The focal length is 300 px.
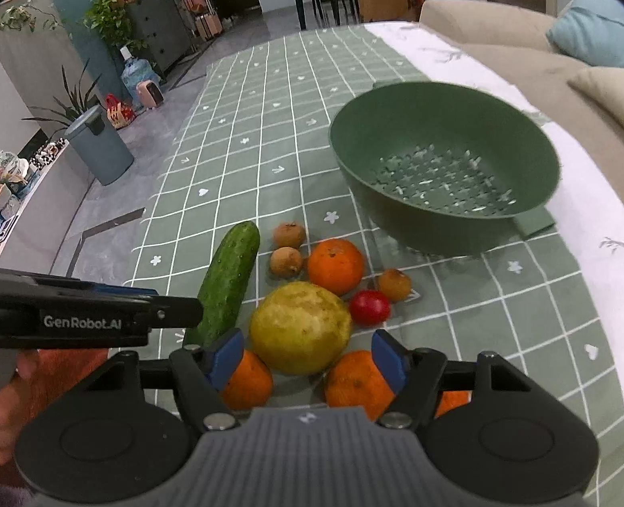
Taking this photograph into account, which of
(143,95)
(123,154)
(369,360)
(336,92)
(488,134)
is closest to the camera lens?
(369,360)

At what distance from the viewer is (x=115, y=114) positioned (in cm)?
174.2

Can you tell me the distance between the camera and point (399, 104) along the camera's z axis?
275 millimetres

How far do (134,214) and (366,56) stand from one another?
3.406 feet

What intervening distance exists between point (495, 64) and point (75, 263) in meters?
1.591

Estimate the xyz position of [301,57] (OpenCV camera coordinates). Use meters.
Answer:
(-0.022, -0.457, 0.591)

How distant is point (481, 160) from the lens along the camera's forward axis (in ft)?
0.903

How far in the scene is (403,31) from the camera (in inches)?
24.80

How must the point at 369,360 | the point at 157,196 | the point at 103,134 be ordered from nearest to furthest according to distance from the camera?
the point at 369,360
the point at 157,196
the point at 103,134

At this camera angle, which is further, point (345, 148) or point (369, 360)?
point (345, 148)

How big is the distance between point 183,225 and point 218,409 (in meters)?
0.305

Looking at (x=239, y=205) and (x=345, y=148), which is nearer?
(x=345, y=148)

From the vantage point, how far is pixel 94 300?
0.090 metres

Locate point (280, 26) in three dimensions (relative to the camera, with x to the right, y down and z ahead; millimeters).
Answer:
(-343, -2563, 2670)

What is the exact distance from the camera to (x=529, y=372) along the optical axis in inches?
6.44

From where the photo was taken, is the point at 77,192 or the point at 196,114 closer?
the point at 196,114

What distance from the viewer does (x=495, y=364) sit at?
0.077 m

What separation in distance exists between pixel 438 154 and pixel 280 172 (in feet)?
0.595

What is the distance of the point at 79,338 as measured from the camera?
8.2cm

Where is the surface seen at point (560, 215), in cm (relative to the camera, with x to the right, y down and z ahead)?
(25.5, -4.2, 22.8)

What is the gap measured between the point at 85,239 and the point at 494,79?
1.552 metres

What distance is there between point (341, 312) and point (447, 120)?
23.8 centimetres

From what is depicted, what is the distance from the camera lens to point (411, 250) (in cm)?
24.5
